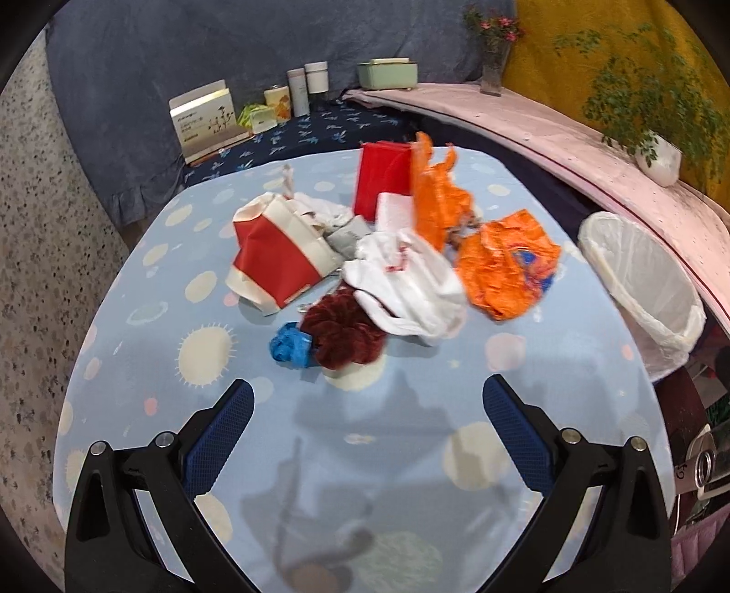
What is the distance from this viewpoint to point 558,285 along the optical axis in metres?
0.24

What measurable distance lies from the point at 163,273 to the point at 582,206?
78.7cm

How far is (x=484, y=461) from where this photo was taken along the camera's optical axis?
151 millimetres

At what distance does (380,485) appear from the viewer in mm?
149

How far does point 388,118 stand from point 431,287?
770mm

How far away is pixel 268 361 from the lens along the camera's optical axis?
0.21m

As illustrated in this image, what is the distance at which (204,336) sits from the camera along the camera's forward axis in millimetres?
232

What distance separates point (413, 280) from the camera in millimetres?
212

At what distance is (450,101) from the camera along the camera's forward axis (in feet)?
2.25

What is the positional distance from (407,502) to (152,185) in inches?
40.77

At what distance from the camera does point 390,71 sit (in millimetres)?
727

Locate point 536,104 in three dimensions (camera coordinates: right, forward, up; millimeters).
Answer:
(722, 813, 812)

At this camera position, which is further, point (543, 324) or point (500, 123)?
point (500, 123)

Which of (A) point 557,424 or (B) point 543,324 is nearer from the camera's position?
(A) point 557,424

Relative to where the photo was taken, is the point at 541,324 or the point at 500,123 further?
the point at 500,123

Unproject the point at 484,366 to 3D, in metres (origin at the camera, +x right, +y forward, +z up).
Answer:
(0.091, 0.197, -0.054)

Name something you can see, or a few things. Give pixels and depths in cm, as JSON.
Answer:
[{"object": "maroon scrunchie", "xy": [345, 335], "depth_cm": 19.6}, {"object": "tabletop", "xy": [151, 314], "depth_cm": 25.5}]

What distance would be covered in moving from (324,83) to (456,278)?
999 mm
